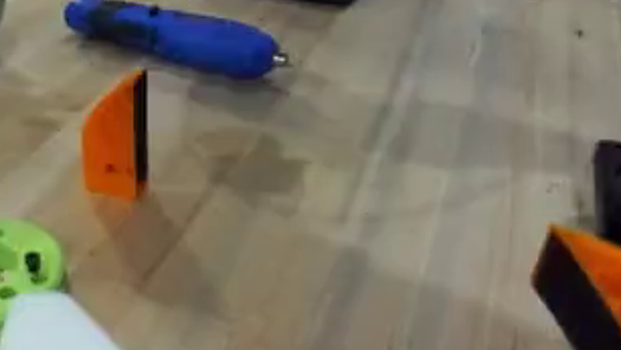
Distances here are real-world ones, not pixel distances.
| Distance (the point at column 90, row 9, the point at column 87, row 172) | 9.7 in |
| the point at column 87, row 172 depth estimate | 18.6 in |
| range the point at column 209, row 154 to the point at column 373, row 156 | 4.8 in |
| farther target (the point at column 209, row 154, the point at column 454, row 334) | the point at column 209, row 154 |
| the point at column 90, row 9 to the point at column 49, row 340 depth separation | 20.7 in |
| depth reading for the point at column 373, row 156 | 22.1 in |
